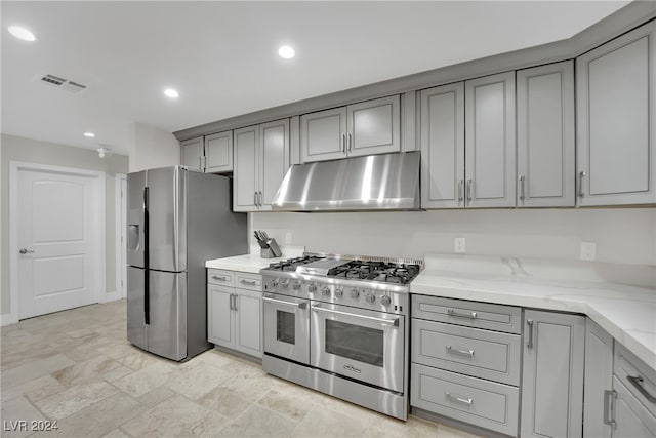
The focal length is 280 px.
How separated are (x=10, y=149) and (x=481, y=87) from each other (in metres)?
5.60

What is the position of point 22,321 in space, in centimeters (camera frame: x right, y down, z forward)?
(-419, 140, 381)

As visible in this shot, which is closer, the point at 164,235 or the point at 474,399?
the point at 474,399

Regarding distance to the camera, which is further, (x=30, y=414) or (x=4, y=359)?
(x=4, y=359)

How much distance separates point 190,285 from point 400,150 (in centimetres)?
238

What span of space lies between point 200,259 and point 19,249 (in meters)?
3.04

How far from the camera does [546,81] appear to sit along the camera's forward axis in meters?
1.84

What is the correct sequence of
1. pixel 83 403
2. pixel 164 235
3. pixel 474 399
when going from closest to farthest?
pixel 474 399, pixel 83 403, pixel 164 235

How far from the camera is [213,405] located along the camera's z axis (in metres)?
2.11

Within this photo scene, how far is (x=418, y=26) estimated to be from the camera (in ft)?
5.32

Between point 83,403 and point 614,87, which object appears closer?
point 614,87

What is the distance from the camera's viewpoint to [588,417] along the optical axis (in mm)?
1472

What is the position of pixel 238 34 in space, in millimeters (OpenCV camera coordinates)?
(-548, -1128, 1700)

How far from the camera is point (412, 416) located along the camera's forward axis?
6.51 feet

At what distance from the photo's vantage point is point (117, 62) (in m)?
2.01

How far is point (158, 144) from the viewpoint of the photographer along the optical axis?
3383mm

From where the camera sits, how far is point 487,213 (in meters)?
2.30

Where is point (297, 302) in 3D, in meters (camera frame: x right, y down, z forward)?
(-0.25, 0.70, 2.33)

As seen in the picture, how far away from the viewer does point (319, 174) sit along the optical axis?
2592 mm

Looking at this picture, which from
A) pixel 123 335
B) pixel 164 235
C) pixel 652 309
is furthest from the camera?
pixel 123 335

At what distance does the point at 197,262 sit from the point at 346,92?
2192 millimetres

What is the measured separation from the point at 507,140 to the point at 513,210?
597 millimetres

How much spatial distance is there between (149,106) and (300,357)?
2791mm
